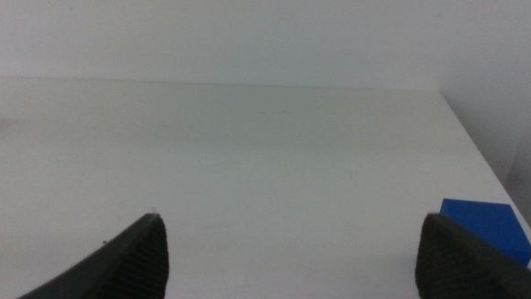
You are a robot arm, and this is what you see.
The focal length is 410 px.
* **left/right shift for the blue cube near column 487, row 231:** Right: 6 in
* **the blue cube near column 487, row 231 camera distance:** 11 in
